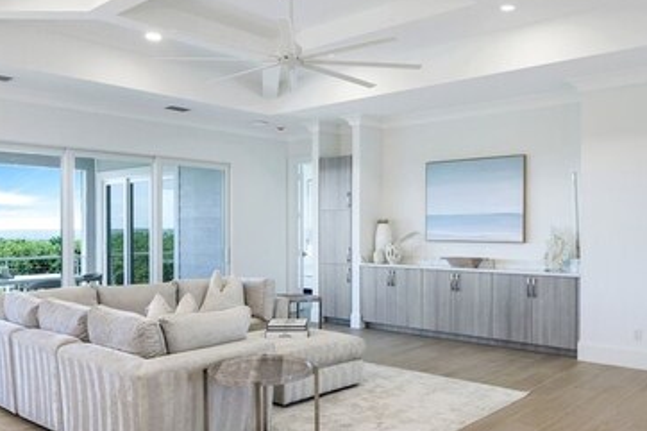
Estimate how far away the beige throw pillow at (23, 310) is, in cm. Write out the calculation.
Opposite edges: (1, 304), (39, 304)
Physical size ≈ 28.9 cm
Apparent size = 39 - 1 = 38 px
Focal length ≈ 580 px
Depth = focal length * physical size / apparent size = 580 * 28.9 / 38 = 441.1 cm
